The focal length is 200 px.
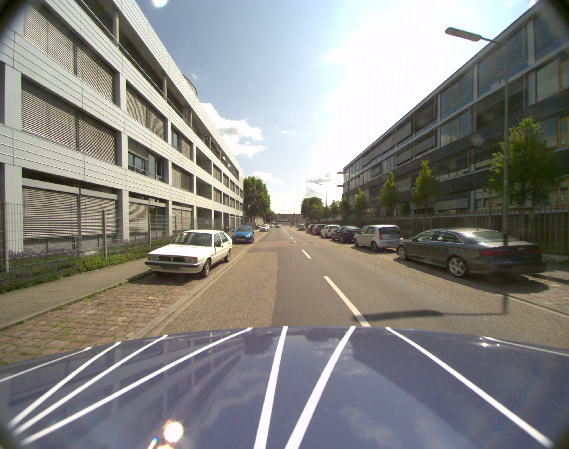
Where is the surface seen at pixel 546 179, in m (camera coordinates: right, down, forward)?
(10.57, -1.90, 8.10)

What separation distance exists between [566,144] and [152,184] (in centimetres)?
2652

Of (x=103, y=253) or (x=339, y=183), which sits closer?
(x=103, y=253)

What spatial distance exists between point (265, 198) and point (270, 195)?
384 cm

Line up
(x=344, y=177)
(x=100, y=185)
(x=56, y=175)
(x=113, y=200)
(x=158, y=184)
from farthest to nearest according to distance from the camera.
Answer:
(x=344, y=177)
(x=158, y=184)
(x=113, y=200)
(x=100, y=185)
(x=56, y=175)

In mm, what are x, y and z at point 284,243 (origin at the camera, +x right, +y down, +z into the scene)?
(-123, 1287, 15818)

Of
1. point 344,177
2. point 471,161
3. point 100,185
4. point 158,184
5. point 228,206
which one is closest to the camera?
point 100,185

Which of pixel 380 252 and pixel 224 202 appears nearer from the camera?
pixel 380 252

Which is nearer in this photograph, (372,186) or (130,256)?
(130,256)

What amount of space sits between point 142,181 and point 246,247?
7.95 m

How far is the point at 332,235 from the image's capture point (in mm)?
18940

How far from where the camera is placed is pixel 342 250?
11.6 meters

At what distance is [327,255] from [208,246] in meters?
5.44

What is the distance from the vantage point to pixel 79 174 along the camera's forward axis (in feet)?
28.8

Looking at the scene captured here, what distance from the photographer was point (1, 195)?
633 cm

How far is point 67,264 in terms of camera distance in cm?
545

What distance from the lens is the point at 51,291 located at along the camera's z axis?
465 centimetres

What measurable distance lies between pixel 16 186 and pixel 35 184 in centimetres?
76

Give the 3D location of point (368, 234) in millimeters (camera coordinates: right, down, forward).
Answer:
(4832, 440, 11648)

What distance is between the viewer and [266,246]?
50.0 ft

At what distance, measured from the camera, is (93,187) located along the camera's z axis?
32.1 feet

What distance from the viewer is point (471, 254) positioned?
548 centimetres

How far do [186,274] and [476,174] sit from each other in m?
23.6
